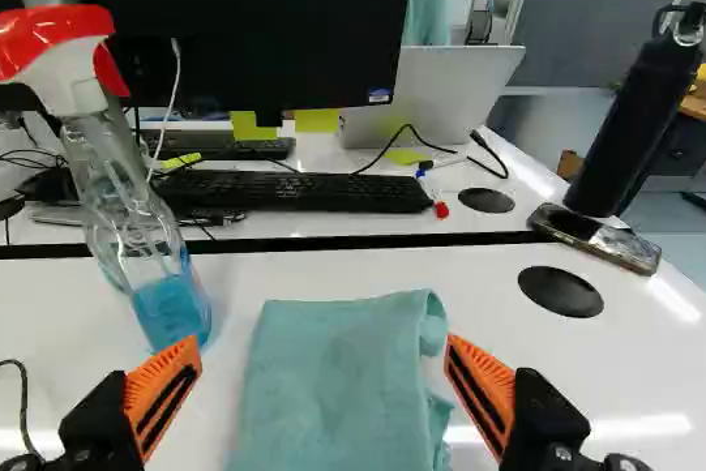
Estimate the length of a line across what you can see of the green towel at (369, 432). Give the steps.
True size ≈ 14.6 cm
Edges: (238, 430), (442, 434)
Apparent size = √((442 − 238)² + (434 − 430)²) = 204 px
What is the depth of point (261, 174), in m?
0.552
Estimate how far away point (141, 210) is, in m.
0.232
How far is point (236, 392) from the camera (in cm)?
27.6
